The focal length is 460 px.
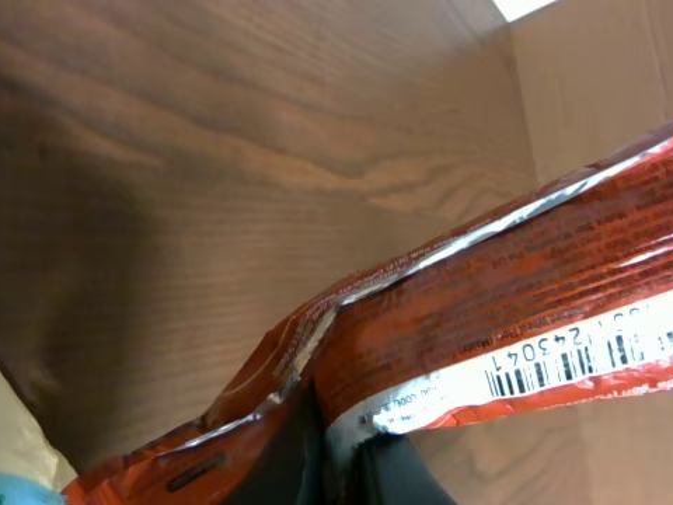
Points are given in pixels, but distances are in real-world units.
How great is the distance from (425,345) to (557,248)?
0.026 m

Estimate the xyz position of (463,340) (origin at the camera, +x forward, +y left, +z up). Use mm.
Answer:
(73, -20, -14)

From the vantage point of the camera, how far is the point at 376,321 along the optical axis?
0.080 m

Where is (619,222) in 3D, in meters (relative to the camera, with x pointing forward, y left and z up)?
(0.068, -0.042, 0.005)

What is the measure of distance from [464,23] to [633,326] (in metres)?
0.533

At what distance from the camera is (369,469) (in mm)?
63

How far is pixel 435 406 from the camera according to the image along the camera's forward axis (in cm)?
7.2

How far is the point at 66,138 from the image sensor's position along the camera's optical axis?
0.143 m

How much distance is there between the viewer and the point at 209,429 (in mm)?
93

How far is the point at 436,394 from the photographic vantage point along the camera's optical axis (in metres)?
0.072

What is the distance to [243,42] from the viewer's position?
0.216 m

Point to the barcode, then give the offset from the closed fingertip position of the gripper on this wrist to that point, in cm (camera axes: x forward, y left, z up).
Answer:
[571, 357], offset (-2.8, -3.6, 1.8)

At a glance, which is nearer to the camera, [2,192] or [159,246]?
[2,192]

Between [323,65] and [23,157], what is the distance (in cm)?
18.0

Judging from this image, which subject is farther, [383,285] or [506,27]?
[506,27]

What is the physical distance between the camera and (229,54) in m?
0.207

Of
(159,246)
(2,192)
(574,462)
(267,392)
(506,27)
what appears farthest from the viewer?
(506,27)

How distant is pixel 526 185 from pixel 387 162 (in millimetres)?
386
